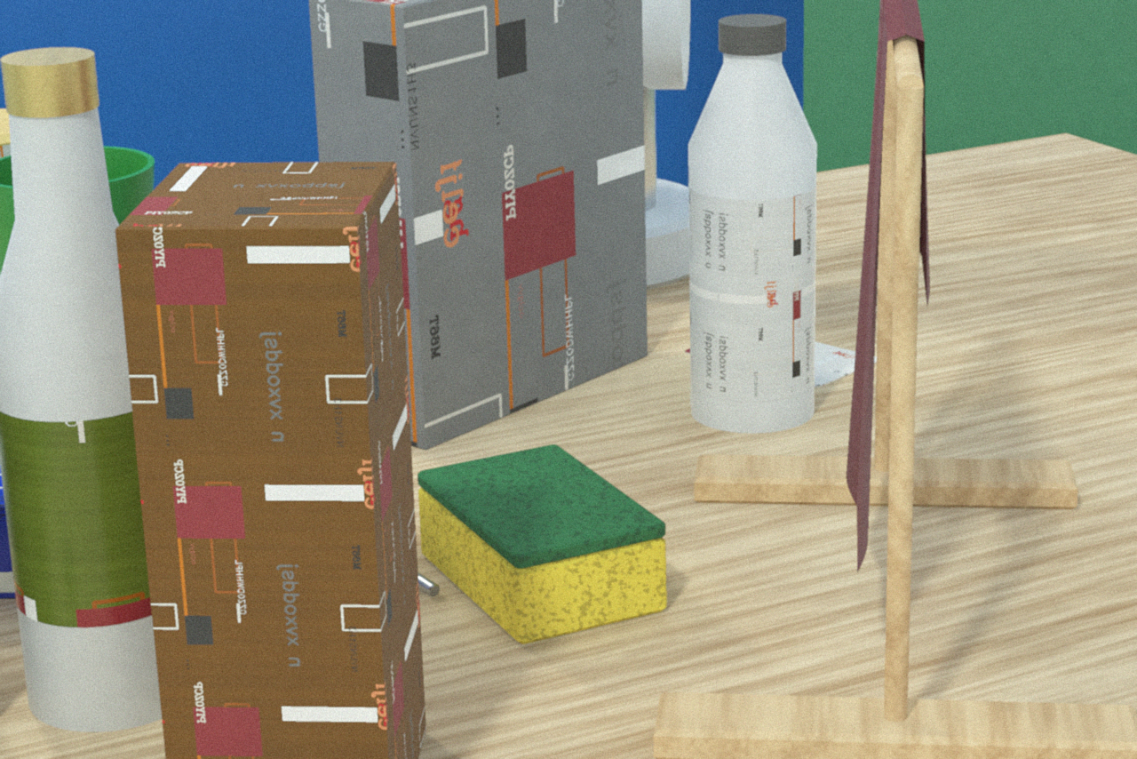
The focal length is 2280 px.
From the viewpoint of this photo, the sponge located at (543,542) is 0.84m away.
In this photo, of the bottle located at (70,412) and the surface at (520,88), the one closer to the camera is the bottle located at (70,412).
Looking through the camera, the box located at (275,459) is about 0.67m away.
A straight line from the surface at (422,275) to the surface at (894,53) would be 0.33m long.
A straight line from the surface at (437,212) to the bottle located at (70,412) would be 0.29m long.
